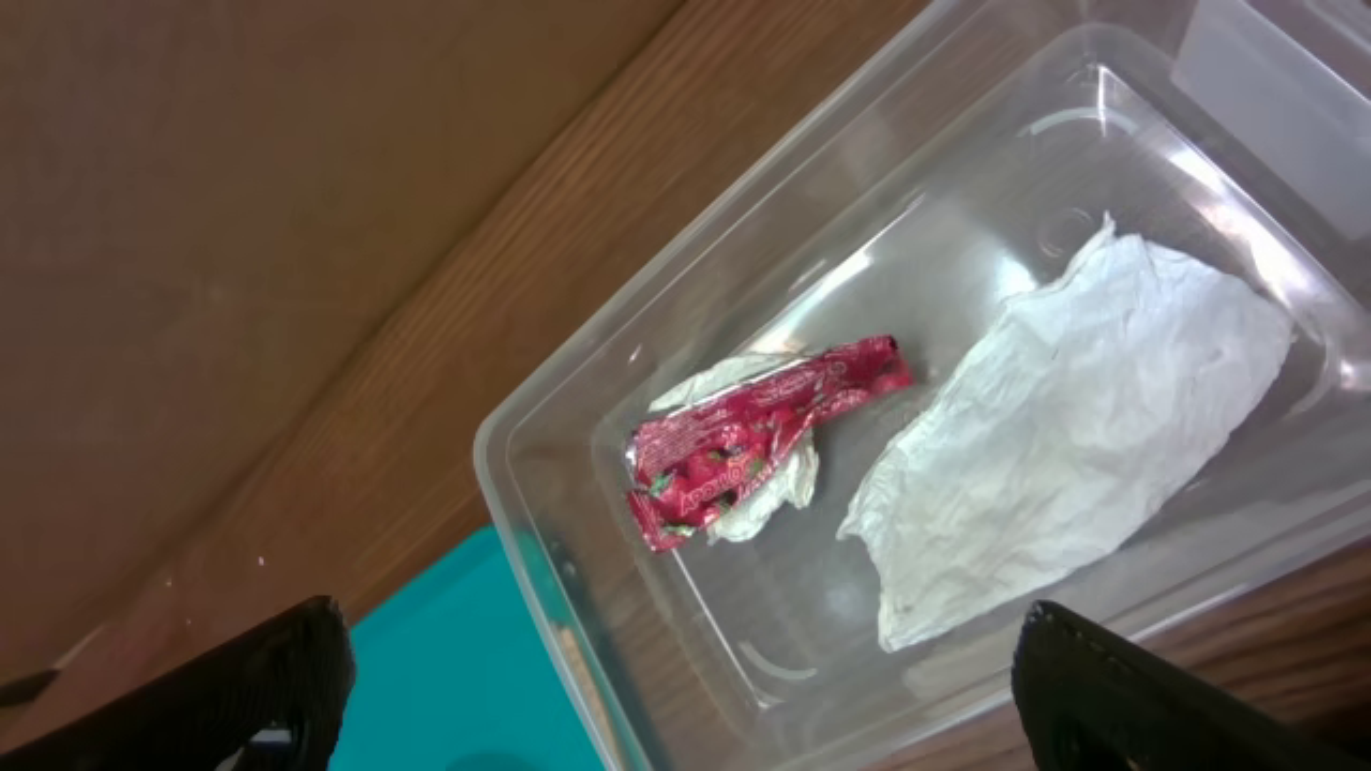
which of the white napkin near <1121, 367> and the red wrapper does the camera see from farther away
red wrapper
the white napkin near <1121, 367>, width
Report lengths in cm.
8.9
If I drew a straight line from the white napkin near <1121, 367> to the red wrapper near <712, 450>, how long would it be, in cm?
16.6
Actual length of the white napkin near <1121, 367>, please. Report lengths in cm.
17.7
